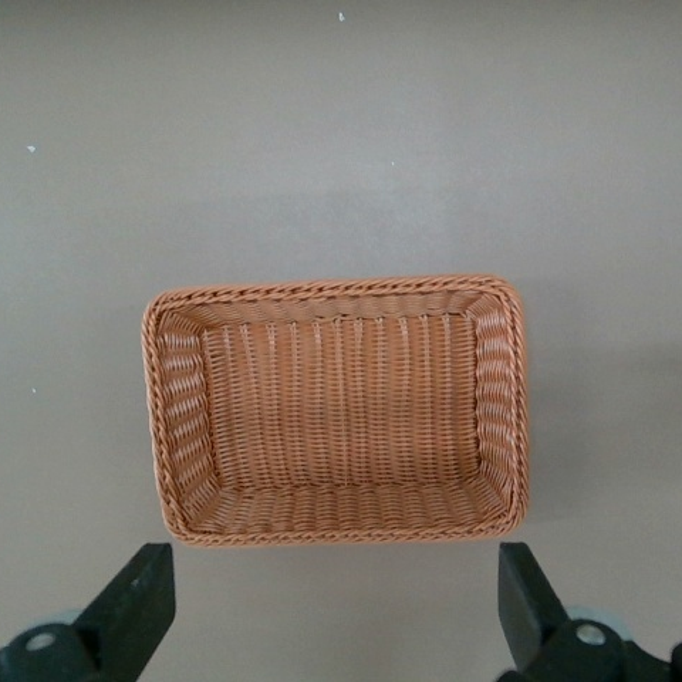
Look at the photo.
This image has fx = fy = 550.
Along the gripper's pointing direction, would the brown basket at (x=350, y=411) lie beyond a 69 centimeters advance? no
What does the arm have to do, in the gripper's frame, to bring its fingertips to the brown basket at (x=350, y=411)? left by 1.3 centimeters; down by 3.7 centimeters; forward by 39.0 centimeters
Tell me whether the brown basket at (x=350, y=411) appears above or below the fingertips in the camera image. above
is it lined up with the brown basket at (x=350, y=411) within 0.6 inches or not no
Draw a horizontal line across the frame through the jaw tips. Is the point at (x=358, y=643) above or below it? below
